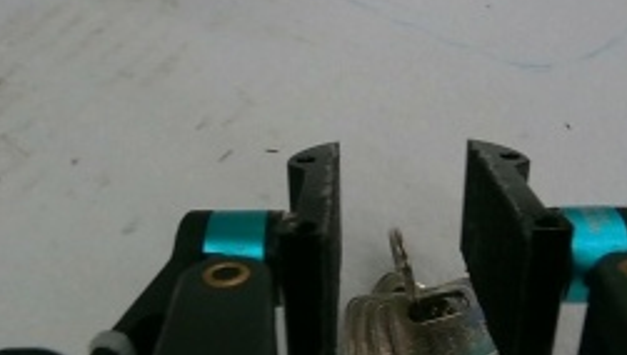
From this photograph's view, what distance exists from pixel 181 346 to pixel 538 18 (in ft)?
0.526

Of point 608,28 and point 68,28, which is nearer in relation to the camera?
point 608,28

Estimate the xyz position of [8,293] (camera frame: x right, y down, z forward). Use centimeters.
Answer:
(-7.5, 2.9, 13.8)

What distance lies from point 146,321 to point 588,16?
16.5cm

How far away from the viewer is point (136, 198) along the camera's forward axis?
0.151m

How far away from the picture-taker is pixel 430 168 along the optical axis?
145mm

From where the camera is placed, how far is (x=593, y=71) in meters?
0.159

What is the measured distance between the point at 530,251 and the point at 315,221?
1.26 inches

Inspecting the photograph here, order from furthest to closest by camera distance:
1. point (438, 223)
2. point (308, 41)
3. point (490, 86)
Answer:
1. point (308, 41)
2. point (490, 86)
3. point (438, 223)

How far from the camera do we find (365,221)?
0.138m

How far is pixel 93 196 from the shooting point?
0.503 feet

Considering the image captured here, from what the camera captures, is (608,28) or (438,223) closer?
(438,223)

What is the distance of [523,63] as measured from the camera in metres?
0.164

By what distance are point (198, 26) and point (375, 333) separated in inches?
4.92

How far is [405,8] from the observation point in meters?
0.185

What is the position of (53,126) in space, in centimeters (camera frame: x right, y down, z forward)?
(-7.8, -1.5, 17.1)

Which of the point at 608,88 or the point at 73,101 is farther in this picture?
the point at 73,101

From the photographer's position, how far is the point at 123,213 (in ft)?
0.487

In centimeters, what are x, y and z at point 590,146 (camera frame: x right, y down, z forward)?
(7.6, -0.9, 14.3)

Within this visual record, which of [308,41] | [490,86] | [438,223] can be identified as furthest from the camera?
[308,41]

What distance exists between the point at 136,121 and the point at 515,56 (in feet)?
0.384

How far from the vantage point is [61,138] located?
0.168 m
